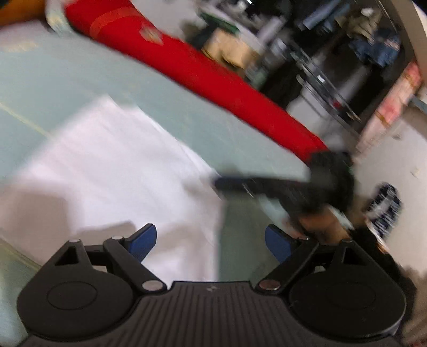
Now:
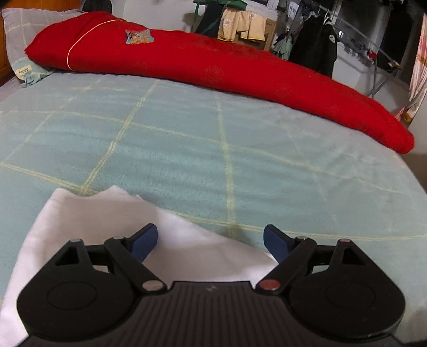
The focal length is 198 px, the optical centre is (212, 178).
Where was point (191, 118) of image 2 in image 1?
[172, 99]
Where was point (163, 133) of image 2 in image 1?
[155, 100]
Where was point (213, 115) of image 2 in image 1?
[185, 102]
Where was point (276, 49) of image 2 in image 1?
[249, 76]
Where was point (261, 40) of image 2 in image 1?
[240, 66]
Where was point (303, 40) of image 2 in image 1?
[274, 74]
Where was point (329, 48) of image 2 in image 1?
[293, 85]
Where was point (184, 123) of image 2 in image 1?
[168, 100]
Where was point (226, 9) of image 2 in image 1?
[219, 30]
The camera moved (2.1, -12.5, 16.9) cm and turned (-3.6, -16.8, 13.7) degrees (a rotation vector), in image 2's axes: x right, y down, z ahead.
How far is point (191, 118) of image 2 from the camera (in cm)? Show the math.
In image 1: (172, 99)
Lens distortion: too large to triangulate
Depth by eye ~ 32.7 cm
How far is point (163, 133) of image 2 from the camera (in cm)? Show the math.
In image 1: (155, 100)
Lens distortion: too large to triangulate
Depth by eye ~ 27.8 cm
